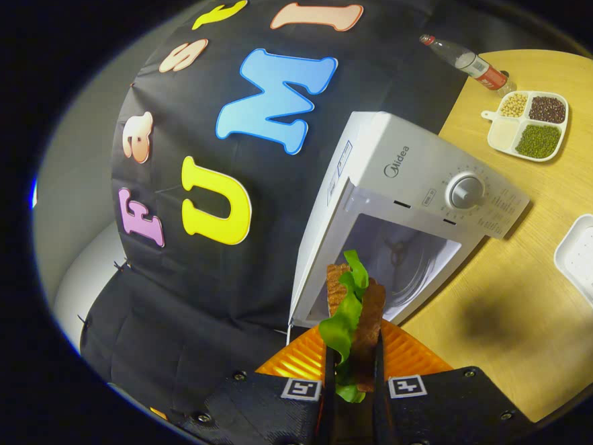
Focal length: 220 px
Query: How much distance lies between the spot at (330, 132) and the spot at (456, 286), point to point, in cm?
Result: 50.0
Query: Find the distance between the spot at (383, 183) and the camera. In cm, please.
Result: 17.7
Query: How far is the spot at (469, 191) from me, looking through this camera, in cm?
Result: 15.6
